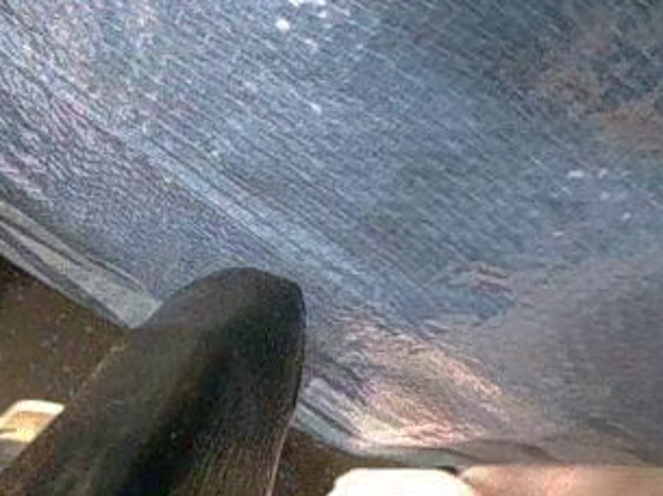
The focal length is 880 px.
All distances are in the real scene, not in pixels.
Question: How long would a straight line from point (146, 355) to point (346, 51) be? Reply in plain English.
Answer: The Euclidean distance from point (146, 355) to point (346, 51) measures 3.9 cm.

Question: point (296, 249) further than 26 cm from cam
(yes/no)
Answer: no

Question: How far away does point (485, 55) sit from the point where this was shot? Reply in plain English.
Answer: The camera sees point (485, 55) at a depth of 8.6 cm.

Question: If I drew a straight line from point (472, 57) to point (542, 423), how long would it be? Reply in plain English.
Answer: In the real scene, point (472, 57) and point (542, 423) are separated by 10.5 cm, point to point.

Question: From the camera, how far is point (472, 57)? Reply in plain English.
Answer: The picture puts point (472, 57) at a depth of 8.7 cm.

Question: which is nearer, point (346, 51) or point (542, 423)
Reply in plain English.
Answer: Between point (346, 51) and point (542, 423), the one closer to the camera is point (346, 51).

